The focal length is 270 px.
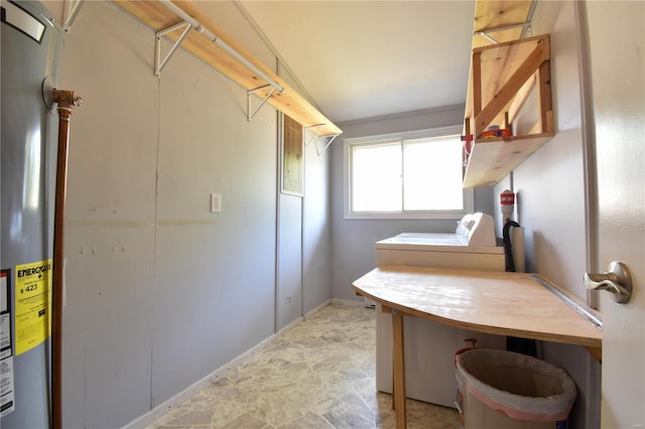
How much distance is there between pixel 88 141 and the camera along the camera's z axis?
1206mm

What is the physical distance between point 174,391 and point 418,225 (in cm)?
289

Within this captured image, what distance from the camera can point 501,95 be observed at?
49.6 inches

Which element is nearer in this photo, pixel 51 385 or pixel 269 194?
pixel 51 385

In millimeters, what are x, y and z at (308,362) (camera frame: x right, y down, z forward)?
(-107, 1160, 2129)

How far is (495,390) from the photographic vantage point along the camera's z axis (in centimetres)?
99

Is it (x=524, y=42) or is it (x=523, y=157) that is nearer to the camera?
(x=524, y=42)

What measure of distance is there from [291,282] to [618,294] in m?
2.58

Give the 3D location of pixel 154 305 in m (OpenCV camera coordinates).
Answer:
(-0.93, 0.51, 1.50)

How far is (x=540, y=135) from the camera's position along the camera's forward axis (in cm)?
119

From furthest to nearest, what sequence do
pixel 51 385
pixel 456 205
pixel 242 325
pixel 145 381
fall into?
pixel 456 205 → pixel 242 325 → pixel 145 381 → pixel 51 385

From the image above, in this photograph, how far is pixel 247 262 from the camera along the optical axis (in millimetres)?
2234

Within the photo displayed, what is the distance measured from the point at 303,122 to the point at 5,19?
2266 mm

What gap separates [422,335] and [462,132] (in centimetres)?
251

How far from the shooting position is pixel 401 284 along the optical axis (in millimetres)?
1281

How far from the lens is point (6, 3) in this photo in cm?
63

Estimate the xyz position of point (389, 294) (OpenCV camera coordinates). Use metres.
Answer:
(0.28, 0.33, 1.12)

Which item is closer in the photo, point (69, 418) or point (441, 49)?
point (69, 418)

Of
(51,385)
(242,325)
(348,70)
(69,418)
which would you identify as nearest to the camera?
(51,385)

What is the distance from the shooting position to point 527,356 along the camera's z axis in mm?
1196

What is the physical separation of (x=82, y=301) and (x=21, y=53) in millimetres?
993

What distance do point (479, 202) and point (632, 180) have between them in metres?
2.96

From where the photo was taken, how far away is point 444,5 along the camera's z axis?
1.95 m
